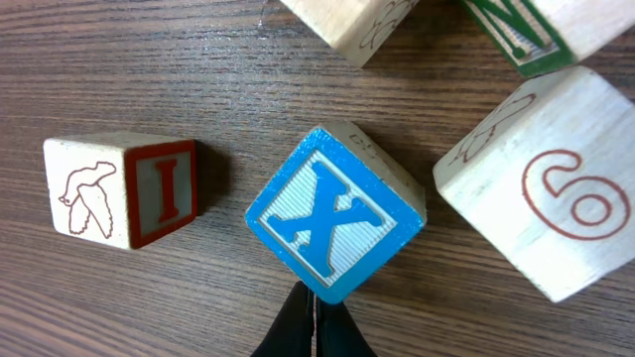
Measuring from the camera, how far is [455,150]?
0.256ft

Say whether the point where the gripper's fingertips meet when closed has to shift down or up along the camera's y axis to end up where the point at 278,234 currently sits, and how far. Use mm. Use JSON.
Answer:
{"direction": "up", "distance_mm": 22}

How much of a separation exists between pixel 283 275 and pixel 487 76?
0.282ft

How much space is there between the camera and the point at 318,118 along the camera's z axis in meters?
0.10

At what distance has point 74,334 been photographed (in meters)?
0.15

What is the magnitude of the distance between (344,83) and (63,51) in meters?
0.11

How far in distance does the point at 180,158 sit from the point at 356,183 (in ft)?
0.21

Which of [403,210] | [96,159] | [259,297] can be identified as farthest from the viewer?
[259,297]

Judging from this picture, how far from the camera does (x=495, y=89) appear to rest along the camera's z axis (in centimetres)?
8.1

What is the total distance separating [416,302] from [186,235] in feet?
0.28

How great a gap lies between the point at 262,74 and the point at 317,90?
0.02 meters

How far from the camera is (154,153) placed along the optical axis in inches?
3.66

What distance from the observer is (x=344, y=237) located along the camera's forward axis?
69 mm

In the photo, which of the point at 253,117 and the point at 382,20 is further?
the point at 253,117

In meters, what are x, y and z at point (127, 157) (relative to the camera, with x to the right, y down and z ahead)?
(-0.050, -0.005, 0.085)

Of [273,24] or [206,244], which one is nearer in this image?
[273,24]

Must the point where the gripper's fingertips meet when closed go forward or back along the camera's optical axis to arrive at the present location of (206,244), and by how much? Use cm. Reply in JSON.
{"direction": "forward", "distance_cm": 2.4}

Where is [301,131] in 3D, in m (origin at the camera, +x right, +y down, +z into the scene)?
(-0.004, -0.014, 0.099)

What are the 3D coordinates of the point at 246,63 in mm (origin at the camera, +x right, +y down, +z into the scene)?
(-21, -35, 100)

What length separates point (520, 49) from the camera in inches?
2.67

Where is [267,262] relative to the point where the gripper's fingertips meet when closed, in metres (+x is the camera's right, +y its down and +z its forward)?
(-0.016, -0.005, 0.017)

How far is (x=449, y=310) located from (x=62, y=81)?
0.534ft

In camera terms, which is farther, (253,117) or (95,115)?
(95,115)

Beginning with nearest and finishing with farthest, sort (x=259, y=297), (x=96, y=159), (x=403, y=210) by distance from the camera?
(x=403, y=210) → (x=96, y=159) → (x=259, y=297)

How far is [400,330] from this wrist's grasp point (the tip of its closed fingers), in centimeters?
3.1

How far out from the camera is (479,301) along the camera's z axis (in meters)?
0.09

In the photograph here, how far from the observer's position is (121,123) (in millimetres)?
120
